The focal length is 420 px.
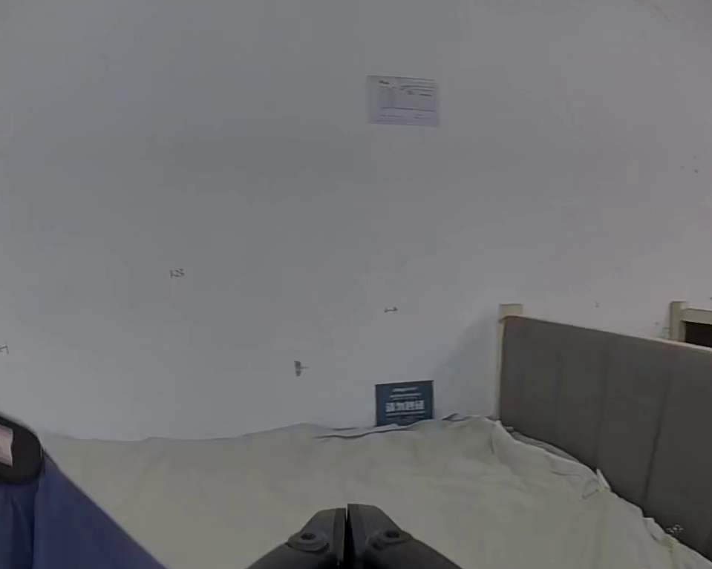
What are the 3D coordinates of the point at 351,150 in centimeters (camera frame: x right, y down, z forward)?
(-1.3, -39.0, 118.8)

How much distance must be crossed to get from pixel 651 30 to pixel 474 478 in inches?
77.38

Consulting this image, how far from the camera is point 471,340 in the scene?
1236 millimetres

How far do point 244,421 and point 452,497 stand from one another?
2.220 feet

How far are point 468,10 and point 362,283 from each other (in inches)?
40.08

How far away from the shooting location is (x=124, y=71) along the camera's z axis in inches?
42.97

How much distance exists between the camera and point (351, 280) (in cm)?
118.8

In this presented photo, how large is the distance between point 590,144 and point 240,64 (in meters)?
1.185

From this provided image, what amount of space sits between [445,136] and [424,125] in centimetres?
7.1

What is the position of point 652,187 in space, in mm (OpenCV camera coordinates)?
(1127, -400, 1341)

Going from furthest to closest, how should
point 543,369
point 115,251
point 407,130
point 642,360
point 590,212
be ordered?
point 590,212 → point 407,130 → point 115,251 → point 543,369 → point 642,360

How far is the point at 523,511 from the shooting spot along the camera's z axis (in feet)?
1.976

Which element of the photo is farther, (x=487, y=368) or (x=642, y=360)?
(x=487, y=368)

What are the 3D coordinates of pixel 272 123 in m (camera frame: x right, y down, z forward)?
(-0.238, -0.469, 1.157)

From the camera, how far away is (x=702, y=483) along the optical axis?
1.338 feet

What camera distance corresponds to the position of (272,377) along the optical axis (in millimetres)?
1155

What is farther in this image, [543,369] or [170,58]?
[170,58]

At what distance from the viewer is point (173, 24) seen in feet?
3.640

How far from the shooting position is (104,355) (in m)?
1.086

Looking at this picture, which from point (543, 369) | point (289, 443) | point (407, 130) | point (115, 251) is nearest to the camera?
point (543, 369)

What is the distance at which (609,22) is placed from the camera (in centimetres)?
132.4

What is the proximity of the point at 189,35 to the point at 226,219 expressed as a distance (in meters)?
0.625
